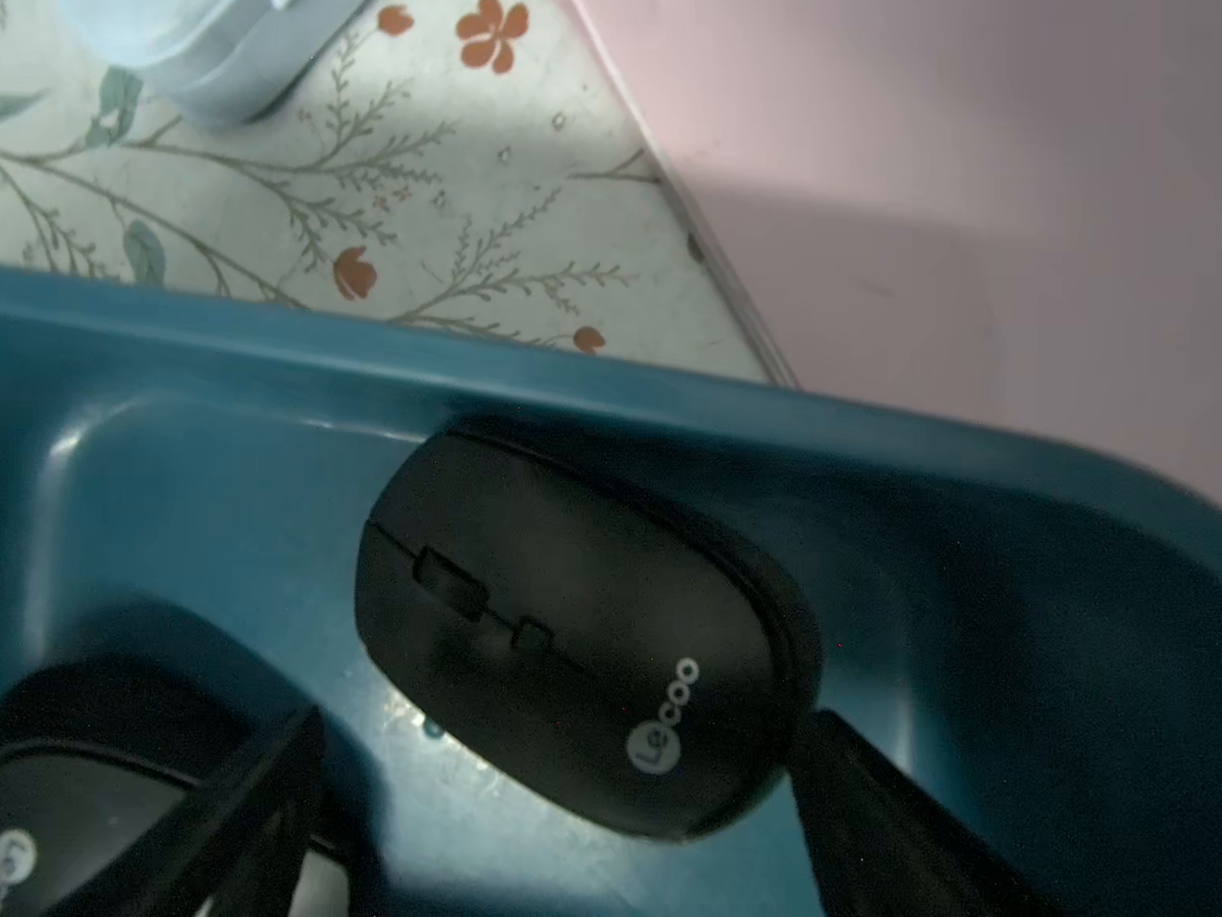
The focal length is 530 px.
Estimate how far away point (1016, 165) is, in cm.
10.1
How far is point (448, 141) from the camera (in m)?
0.123
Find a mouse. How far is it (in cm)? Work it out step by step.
Pixel: (583, 628)
Edge pixels: (361, 544), (794, 733)
Size in pixels = sqrt((794 - 361)^2 + (733 - 544)^2) = 472 px
True size: about 9.1 cm
Distance = focal length * true size / size in pixels = 530 * 9.1 / 472 = 10.2 cm
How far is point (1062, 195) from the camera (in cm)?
10.1
